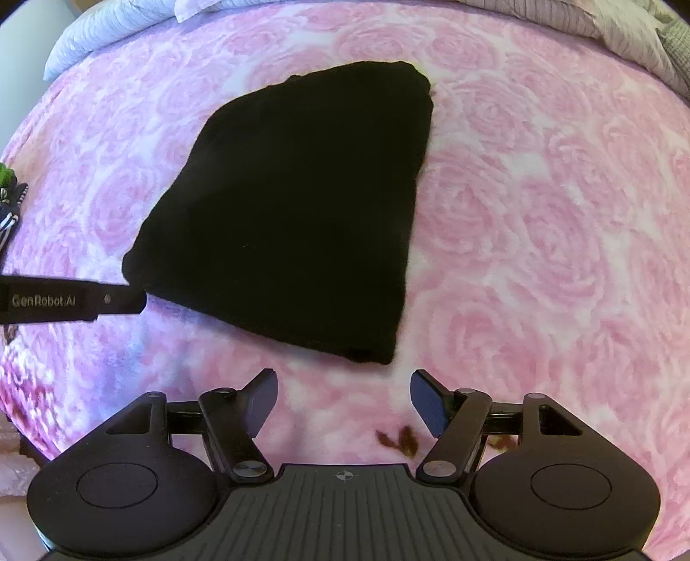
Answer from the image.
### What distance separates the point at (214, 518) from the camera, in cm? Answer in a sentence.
In camera coordinates, the point at (214, 518) has a depth of 4.1 cm.

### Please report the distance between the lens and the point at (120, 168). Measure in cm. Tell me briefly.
The point at (120, 168) sits 30.8 cm from the camera.

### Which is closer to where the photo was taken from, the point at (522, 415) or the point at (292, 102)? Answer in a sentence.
Measured from the camera, the closer of the point at (522, 415) and the point at (292, 102) is the point at (522, 415).

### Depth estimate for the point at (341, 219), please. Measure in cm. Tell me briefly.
The point at (341, 219) sits 23.3 cm from the camera.

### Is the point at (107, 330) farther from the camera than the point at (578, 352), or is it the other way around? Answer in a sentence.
Of the pair the point at (107, 330) and the point at (578, 352), the one farther out is the point at (107, 330).

